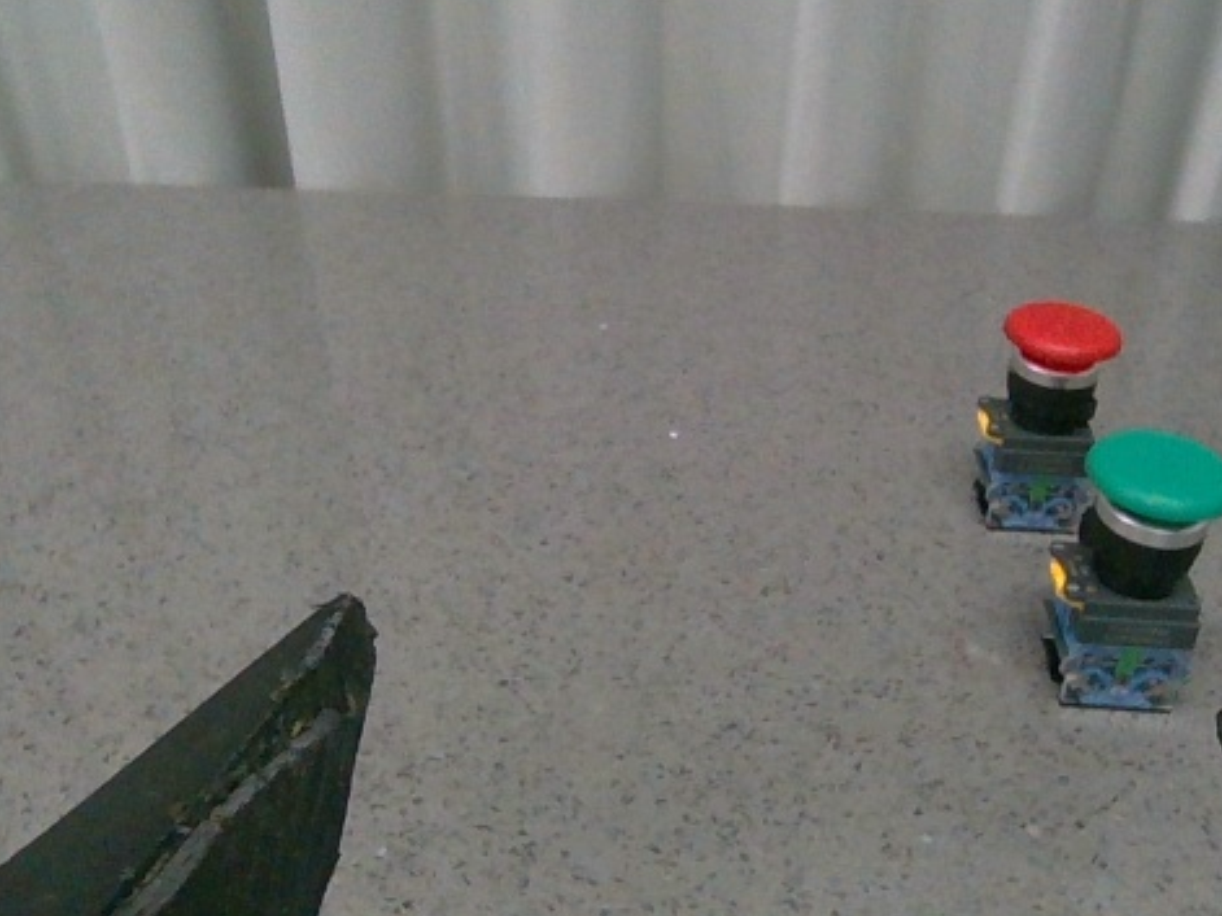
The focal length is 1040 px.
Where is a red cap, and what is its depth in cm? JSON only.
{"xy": [1062, 338], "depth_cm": 33.9}
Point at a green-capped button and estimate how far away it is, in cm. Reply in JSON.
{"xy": [1158, 476], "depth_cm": 26.5}
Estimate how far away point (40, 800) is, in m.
0.26
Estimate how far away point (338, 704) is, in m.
0.09
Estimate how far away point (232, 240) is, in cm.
60.9
